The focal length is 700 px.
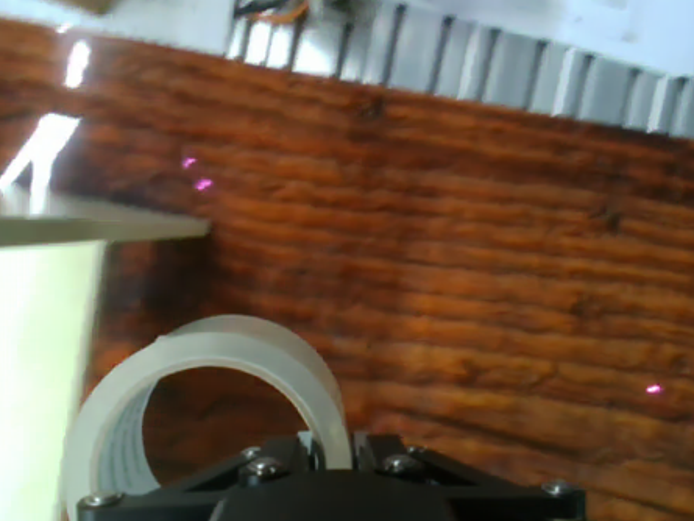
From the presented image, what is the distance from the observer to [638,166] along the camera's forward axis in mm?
585

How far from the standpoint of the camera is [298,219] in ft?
1.917

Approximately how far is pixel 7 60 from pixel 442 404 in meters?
0.455

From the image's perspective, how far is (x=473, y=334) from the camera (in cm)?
58.9

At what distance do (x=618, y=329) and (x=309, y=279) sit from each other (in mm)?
261

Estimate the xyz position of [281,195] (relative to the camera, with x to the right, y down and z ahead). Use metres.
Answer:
(-0.054, -0.054, 0.583)

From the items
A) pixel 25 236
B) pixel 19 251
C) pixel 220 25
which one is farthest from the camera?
pixel 220 25

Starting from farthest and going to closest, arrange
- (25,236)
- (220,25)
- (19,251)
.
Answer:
(220,25) > (19,251) > (25,236)

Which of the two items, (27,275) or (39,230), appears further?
(27,275)

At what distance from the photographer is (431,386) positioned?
23.27 inches

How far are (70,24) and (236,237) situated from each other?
0.217 m

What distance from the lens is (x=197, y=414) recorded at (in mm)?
591

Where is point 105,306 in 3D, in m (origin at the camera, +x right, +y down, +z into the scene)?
(-0.200, 0.038, 0.585)

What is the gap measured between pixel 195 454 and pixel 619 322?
1.216ft

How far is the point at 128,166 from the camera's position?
580 mm

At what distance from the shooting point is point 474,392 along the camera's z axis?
591 mm

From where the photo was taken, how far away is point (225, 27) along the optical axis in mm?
574

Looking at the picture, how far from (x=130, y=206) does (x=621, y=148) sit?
40.9 centimetres

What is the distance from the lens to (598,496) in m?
0.595

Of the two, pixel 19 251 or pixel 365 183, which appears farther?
pixel 365 183

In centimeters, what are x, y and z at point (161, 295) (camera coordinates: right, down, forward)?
(-15.4, 2.9, 58.6)

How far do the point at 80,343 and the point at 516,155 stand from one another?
1.278 ft
